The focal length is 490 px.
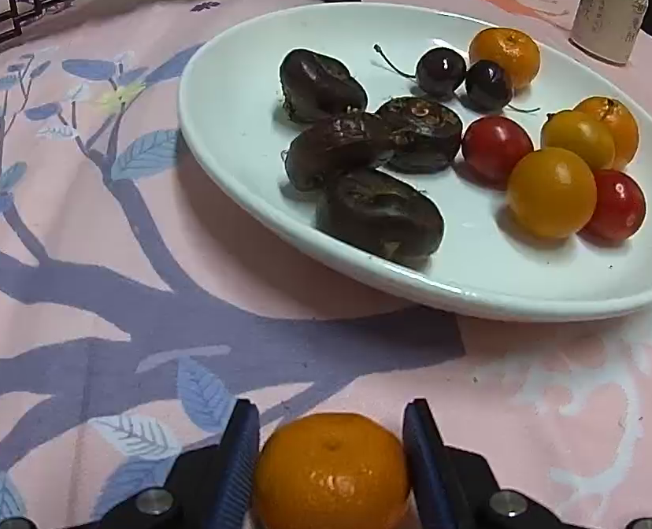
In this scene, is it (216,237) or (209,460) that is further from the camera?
(216,237)

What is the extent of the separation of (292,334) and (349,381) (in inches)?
0.95

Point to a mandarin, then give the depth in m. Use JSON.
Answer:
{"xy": [333, 486], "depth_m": 0.096}

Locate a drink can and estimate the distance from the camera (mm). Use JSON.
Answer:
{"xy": [613, 13], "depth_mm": 346}

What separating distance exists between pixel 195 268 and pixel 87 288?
4.0cm

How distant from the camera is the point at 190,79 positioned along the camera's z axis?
0.19m

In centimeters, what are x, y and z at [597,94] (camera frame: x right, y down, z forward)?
(17.1, -10.9, 25.9)

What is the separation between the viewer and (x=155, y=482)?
0.12 metres

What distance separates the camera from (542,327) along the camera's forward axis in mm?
164

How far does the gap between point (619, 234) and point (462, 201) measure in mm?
70

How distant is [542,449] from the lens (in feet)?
0.43

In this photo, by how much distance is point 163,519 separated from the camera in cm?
7.1

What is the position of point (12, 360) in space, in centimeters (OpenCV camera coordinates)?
(-10.6, 3.1, 13.6)

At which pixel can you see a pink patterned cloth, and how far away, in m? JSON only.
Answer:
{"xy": [14, 293], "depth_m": 0.156}

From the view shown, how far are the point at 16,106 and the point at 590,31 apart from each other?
47.5 cm

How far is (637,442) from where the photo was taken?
0.13 meters

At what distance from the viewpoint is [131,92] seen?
25.1 cm

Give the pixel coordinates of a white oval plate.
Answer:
[605, 293]

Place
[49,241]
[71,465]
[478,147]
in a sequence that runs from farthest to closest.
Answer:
[478,147], [49,241], [71,465]

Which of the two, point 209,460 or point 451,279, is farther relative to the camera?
point 451,279

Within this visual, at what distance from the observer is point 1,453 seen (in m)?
0.12
